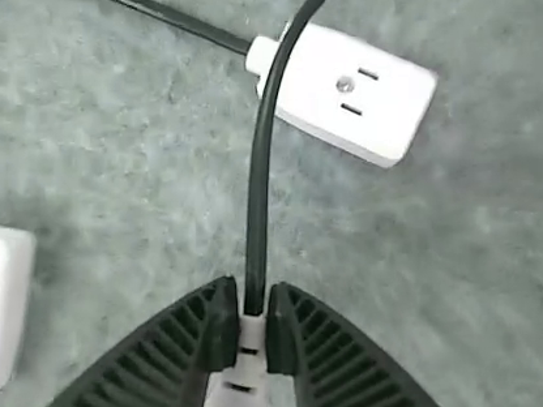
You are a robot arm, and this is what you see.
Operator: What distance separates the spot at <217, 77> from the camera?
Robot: Maybe 7.8 inches.
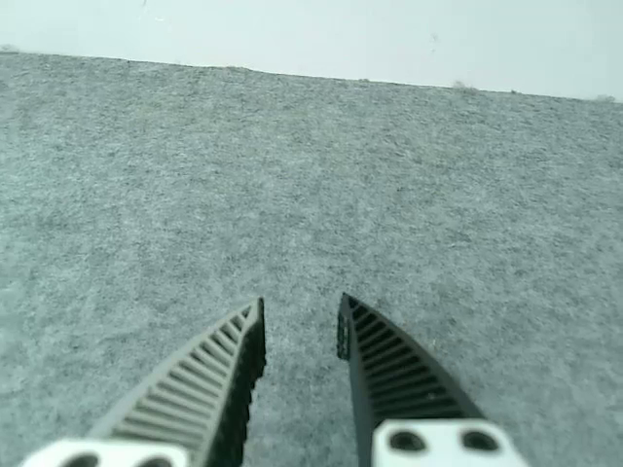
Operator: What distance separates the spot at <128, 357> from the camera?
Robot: Maybe 7.6 inches.
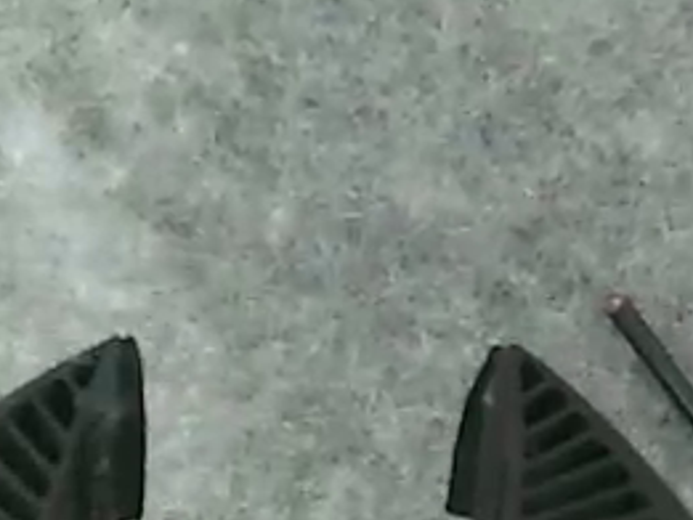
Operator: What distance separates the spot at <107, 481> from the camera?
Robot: Maybe 4.6 inches.
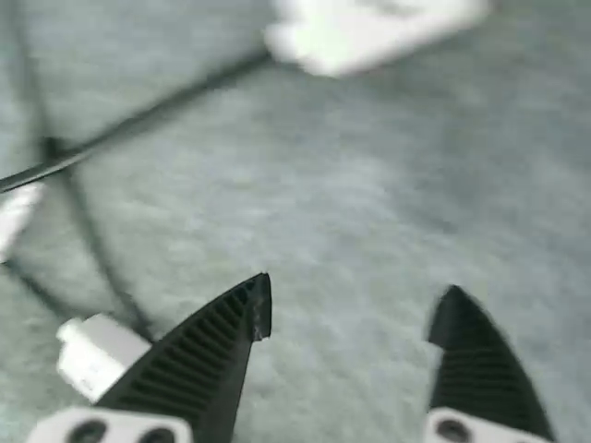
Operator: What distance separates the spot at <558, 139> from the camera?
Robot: Maybe 5.5 inches.
